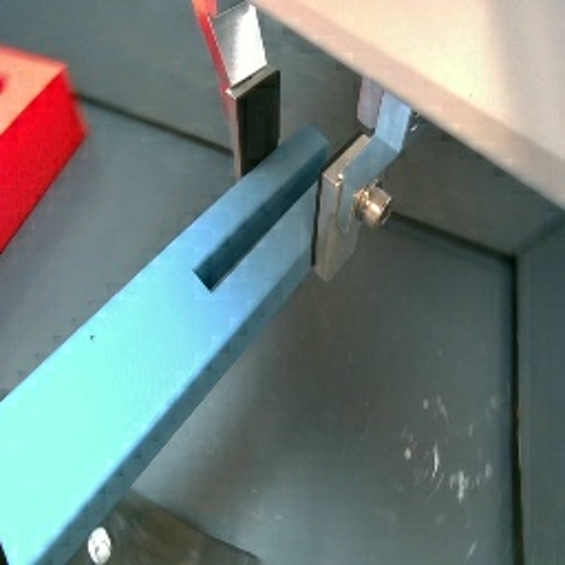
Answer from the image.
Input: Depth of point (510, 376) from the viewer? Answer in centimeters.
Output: ~22.0 centimeters.
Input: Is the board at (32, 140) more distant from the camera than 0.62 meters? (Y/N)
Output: N.
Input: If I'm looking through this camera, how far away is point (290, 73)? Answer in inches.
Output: ~10.9 inches.
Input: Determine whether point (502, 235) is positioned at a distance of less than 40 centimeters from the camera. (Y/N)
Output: Y.
